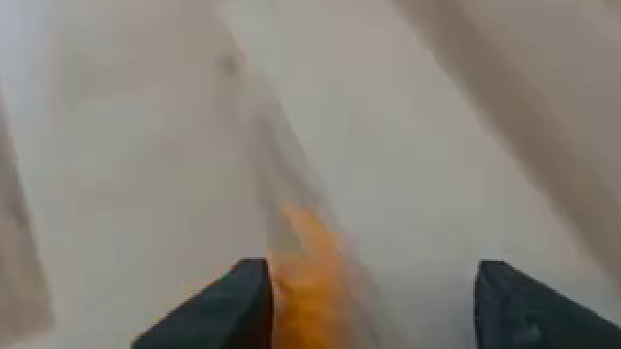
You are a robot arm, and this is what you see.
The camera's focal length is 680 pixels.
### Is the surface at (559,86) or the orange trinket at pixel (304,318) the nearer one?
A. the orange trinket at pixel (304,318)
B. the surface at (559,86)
A

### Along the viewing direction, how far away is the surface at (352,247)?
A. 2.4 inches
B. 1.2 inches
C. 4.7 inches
C

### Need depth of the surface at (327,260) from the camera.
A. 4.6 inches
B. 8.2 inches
A

